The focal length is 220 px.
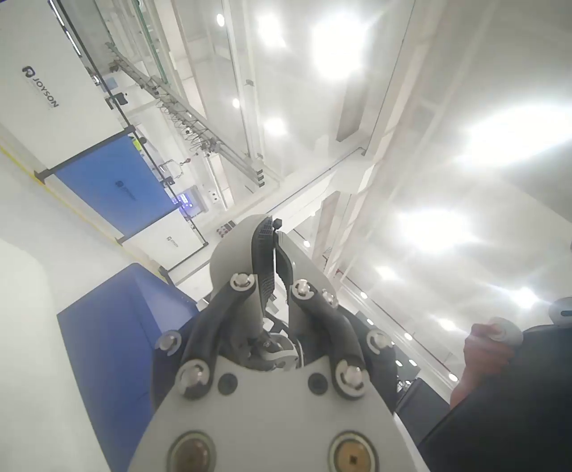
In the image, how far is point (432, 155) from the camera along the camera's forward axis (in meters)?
3.743

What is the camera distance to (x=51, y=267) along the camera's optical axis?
154.0 centimetres

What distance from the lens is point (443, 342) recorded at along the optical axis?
5.625 metres

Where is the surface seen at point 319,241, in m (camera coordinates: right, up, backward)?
(1.378, -0.186, -7.055)

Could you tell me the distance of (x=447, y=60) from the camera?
286.0 centimetres

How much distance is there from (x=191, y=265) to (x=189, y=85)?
4.193 metres

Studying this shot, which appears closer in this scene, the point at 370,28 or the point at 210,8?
the point at 370,28

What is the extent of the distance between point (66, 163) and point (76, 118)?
54.4cm

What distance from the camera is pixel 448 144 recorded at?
344.3 centimetres

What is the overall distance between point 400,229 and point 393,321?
367.8 centimetres

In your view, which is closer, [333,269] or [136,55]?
[136,55]

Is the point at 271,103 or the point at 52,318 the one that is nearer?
the point at 52,318

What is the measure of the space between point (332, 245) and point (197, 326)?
7332 millimetres

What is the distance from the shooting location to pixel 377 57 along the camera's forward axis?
11.183 ft

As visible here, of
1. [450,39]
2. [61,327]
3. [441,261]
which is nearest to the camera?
[61,327]

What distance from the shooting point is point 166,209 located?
3564 mm

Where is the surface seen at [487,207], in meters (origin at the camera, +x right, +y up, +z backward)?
(3.559, 0.485, -3.420)

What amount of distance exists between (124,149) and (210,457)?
3.400 meters

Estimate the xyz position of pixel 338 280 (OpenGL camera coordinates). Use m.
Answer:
(2.414, -1.790, -8.494)

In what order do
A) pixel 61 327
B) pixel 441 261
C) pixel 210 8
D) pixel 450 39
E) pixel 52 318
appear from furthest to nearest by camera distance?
pixel 441 261
pixel 210 8
pixel 450 39
pixel 61 327
pixel 52 318

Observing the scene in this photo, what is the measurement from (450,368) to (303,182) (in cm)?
652.3

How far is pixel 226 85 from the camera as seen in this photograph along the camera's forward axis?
15.180ft

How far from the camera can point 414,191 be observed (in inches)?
172.67
